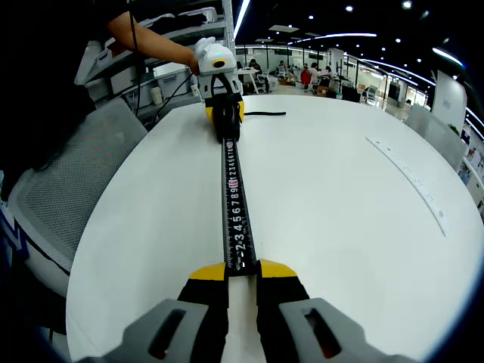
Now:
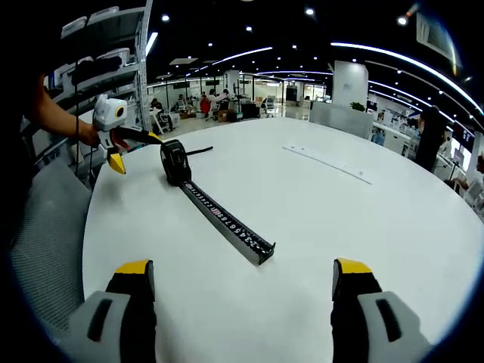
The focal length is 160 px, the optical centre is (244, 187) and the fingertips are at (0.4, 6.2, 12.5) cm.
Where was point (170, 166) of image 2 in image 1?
[218, 119]
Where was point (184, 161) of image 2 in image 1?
[232, 116]
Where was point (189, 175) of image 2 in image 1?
[237, 133]
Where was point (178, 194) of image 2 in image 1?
[217, 152]
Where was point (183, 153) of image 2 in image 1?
[233, 107]
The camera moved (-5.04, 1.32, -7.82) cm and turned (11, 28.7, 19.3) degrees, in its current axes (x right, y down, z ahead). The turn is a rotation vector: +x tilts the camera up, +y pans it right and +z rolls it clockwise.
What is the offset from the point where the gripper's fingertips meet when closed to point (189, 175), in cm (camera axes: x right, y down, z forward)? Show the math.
Same point in image 1: (237, 133)
Lens distortion: small
Corrected for the turn = (237, 133) rotated by (-11, -28.7, -19.3) degrees = (135, 180)
Shift in x = 135 - 189 = -54 px
Pixels from centre = 135 - 244 = -109 px
Depth = (focal length * move right - pixels from centre * move ahead) / shift = (160 * (-5.04) - (-109) * (-7.82)) / (-54) = (-806.4 - 852.38) / (-54) = -1658.78 / (-54) = 30.7 cm
Right of the camera ~ -11.1 cm
Down from the camera ~ -2.3 cm
From the fingertips = (right, down, depth) - fingertips = (-11.1, -2.3, 30.7) - (0.4, 6.2, 12.5) = (-11.5, -8.5, 18.2) cm
Would the fingertips close on that exact spot? no
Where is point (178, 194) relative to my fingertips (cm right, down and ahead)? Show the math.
Same point in image 1: (217, 152)
Lens distortion: small
Corrected for the turn = (217, 152) rotated by (-11, -28.7, -19.3) degrees = (113, 208)
Shift in x = 113 - 178 = -65 px
Pixels from centre = 113 - 244 = -131 px
Depth = (focal length * move right - pixels from centre * move ahead) / shift = (160 * (-5.04) - (-131) * (-7.82)) / (-65) = (-806.4 - 1024.42) / (-65) = -1830.82 / (-65) = 28.2 cm
Right of the camera ~ -12.4 cm
Down from the camera ~ 1.4 cm
From the fingertips = (right, down, depth) - fingertips = (-12.4, 1.4, 28.2) - (0.4, 6.2, 12.5) = (-12.8, -4.8, 15.7) cm
Would the fingertips close on that exact spot? no
